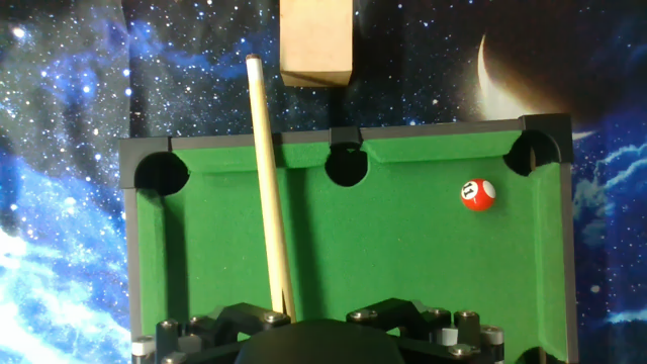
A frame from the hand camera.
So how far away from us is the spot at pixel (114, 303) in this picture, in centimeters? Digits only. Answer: 41.8
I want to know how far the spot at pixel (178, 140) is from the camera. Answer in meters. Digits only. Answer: 0.351
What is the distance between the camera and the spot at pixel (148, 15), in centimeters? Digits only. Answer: 41.9
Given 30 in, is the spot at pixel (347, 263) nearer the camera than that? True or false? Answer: True.
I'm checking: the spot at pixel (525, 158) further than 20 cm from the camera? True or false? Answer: True.
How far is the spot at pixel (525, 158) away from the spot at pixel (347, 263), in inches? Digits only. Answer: 6.8
